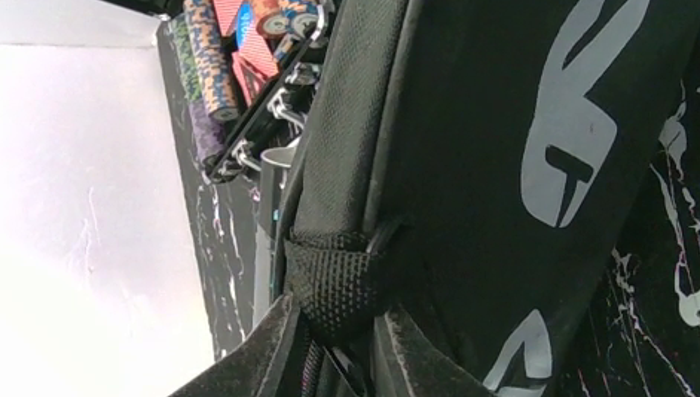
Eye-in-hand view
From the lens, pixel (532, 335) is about 0.233 m away.
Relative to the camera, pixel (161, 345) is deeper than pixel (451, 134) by 0.717 m.
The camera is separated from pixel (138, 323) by 0.866 m.
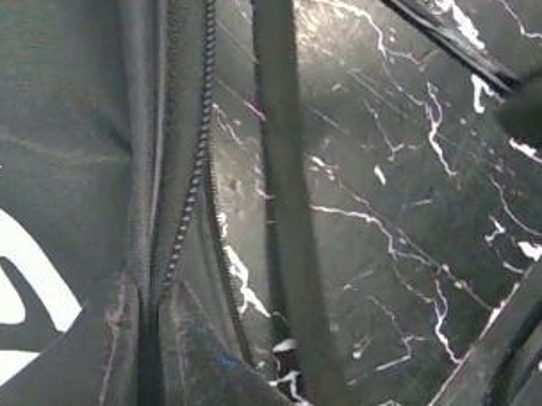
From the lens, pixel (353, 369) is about 0.354 m away.
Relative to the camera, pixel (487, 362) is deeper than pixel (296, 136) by 0.054 m.
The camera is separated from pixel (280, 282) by 0.335 m.
